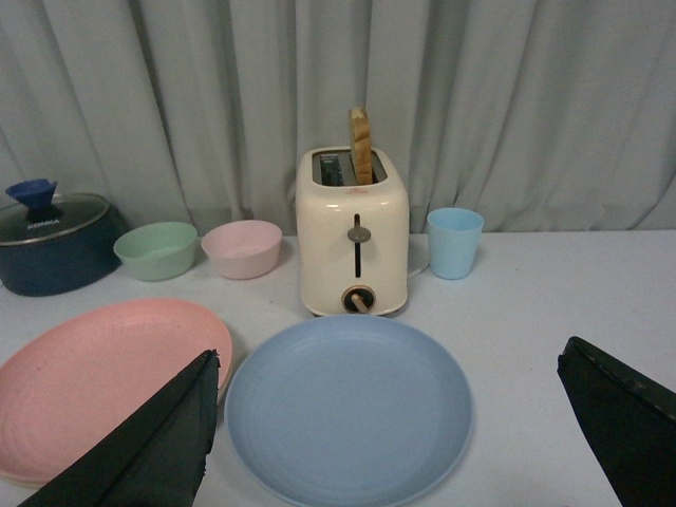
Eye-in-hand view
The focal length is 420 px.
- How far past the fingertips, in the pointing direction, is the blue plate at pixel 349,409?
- 20.4 centimeters
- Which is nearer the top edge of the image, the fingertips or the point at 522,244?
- the point at 522,244
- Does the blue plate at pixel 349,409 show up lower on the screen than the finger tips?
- yes
